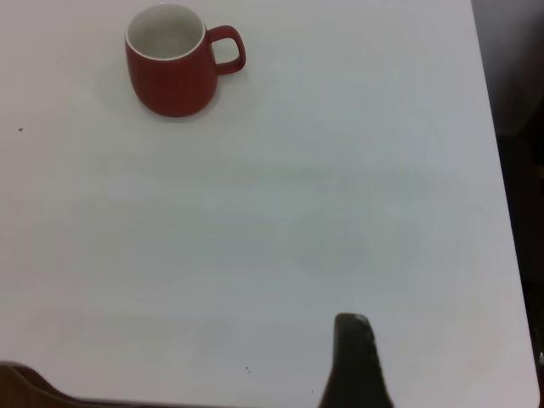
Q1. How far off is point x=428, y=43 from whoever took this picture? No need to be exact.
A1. It's about 0.64 metres away.

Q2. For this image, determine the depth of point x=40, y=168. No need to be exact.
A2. I'd estimate 0.54 metres.

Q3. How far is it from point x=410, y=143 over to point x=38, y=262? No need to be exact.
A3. roughly 0.40 metres

